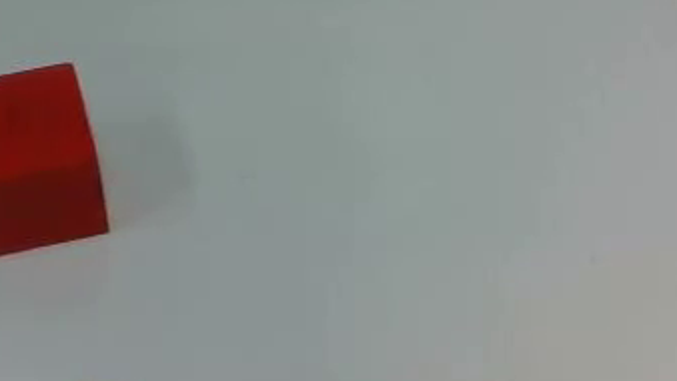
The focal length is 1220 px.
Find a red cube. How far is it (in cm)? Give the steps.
Position in the image: (25, 159)
Endpoints: (12, 75), (45, 248)
Size in pixels = √((45 - 12)² + (248 - 75)²) = 176 px
True size ≈ 6.7 cm
Distance = focal length · true size / size in pixels = 1220 · 6.7 / 176 = 46.4 cm
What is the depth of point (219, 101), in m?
0.514
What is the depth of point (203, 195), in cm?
48.2
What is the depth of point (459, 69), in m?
0.522
